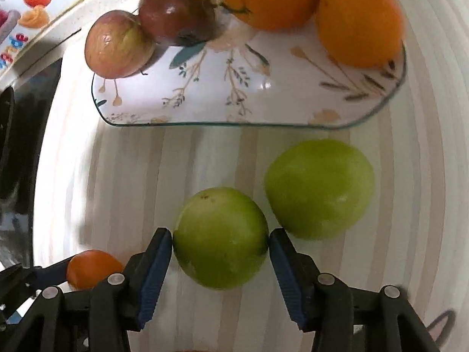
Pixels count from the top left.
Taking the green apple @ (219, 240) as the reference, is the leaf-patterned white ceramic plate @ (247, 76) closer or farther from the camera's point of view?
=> farther
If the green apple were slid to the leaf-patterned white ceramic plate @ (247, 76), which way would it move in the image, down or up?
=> up
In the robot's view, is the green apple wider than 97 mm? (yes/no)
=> No.
